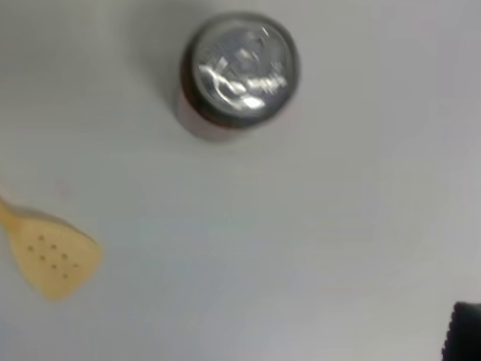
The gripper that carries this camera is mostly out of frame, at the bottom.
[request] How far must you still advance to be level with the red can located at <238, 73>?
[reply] Only counting the approach direction, the red can located at <238, 73> is forward of the fingertip plane by 188 mm.
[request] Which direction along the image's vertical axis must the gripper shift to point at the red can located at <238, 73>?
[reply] In this camera frame, the fingers aim at the red can located at <238, 73> once they move up.
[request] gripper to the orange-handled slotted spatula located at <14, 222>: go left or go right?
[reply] In this image, the orange-handled slotted spatula located at <14, 222> sits on the gripper's left.
